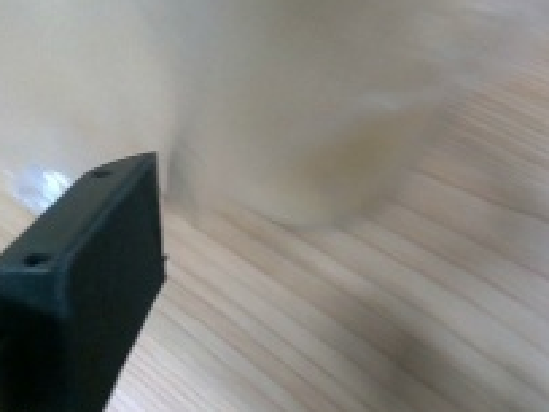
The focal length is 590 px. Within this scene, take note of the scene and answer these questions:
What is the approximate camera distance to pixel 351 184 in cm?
16.2

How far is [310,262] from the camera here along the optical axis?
0.156 meters

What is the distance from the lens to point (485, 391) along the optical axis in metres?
0.136

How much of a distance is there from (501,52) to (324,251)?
0.080 m

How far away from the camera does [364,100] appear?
0.171 m

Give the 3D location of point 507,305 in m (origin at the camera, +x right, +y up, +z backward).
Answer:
(0.057, -0.024, -0.142)

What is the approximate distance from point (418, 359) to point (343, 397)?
0.020 m

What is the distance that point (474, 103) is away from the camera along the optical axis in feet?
0.537

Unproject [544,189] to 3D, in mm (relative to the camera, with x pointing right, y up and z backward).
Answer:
(71, 4, -150)

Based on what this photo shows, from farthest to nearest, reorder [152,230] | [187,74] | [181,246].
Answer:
1. [187,74]
2. [181,246]
3. [152,230]

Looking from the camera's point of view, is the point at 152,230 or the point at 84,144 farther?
the point at 84,144

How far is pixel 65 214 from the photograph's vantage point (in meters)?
0.081

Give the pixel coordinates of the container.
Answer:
(273, 17)

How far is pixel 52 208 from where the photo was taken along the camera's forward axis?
0.083 m

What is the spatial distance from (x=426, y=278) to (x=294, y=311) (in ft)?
0.113

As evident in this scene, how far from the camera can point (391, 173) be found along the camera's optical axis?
0.160 metres

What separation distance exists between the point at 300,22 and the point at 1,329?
0.467 feet

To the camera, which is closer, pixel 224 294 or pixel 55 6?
pixel 224 294
